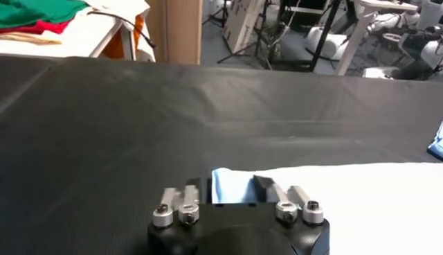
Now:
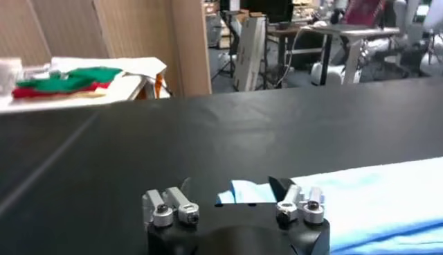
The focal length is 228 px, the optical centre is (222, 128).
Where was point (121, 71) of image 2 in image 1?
[86, 5]
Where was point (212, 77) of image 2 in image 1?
[202, 25]
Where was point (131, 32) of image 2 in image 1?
out of view
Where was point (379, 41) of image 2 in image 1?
[389, 15]
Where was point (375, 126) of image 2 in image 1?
[417, 155]
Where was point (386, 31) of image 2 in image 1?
[403, 6]
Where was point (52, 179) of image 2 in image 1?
out of view
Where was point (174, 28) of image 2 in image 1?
out of view
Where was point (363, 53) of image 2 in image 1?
[369, 27]
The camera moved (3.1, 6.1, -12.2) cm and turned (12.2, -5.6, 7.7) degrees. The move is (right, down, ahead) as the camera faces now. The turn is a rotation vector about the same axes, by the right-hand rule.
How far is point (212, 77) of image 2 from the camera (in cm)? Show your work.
Same point in image 1: (202, 25)
Lens distortion: small
With the camera's turn undone = (202, 25) rotated by (-12.2, 5.6, -7.7) degrees = (215, 81)
Disparity in y = 81 − 77 = 4 px, too small to triangulate
Depth by eye ≈ 347.9 cm
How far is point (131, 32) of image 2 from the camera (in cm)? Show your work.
Same point in image 1: out of view, so can't triangulate
Depth by eye ≈ 155.4 cm
